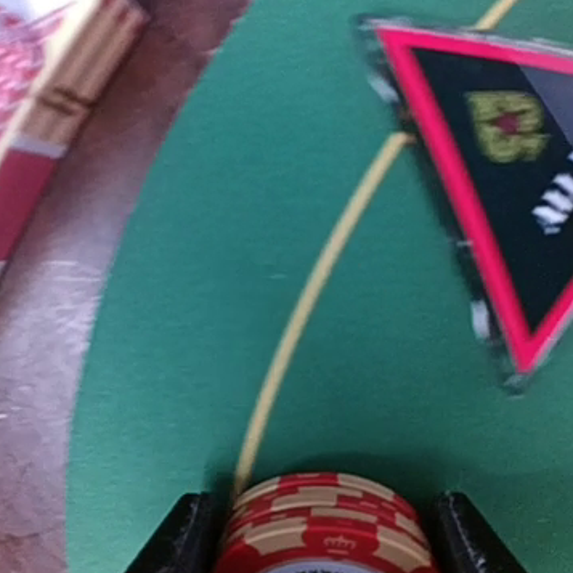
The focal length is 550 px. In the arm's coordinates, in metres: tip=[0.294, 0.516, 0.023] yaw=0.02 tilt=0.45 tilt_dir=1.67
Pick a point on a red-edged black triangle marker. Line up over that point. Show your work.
Red-edged black triangle marker: at (551, 142)
Spot straight below the gripper: (323, 525)
Offset right in the image ~ 0.039 m
Offset up in the image ~ 0.068 m
Image right, in the arm's axes = (cos(yaw), sin(yaw)) = (cos(0.02), sin(0.02)) = (1.000, 0.020)
Image up, in the arm's axes = (-sin(yaw), cos(yaw)) = (-0.020, 1.000)
Move = offset right * image right + offset up * image up = 0.039 * (1.000, 0.020) + 0.068 * (-0.020, 1.000) = (0.038, 0.069) m
Goal = tip + move = (0.294, 0.516) + (0.038, 0.069) = (0.332, 0.585) m
Length of the move = sqrt(0.038**2 + 0.069**2) = 0.079 m
Already lined up (within 0.02 m)? 0.079 >= 0.02, so no
